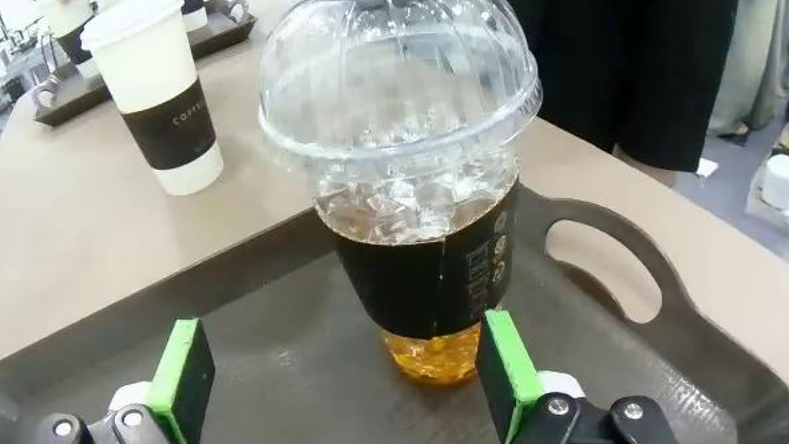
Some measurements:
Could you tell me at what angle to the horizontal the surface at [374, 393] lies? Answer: 0°.
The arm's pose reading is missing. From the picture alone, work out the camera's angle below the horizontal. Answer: 42°.
